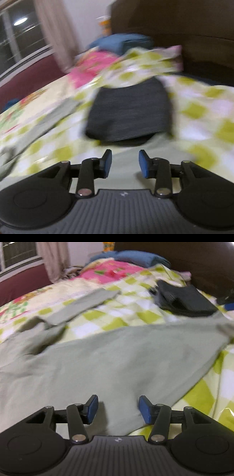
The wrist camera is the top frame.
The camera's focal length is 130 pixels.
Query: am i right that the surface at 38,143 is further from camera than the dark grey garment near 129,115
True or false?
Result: true
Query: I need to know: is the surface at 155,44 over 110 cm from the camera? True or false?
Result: false
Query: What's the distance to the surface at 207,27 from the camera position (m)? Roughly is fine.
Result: 0.35 m
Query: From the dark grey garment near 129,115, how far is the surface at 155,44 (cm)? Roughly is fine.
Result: 59 cm
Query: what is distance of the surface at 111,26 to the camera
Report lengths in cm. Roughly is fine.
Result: 111 cm
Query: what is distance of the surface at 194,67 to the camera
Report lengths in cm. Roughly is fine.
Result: 53 cm
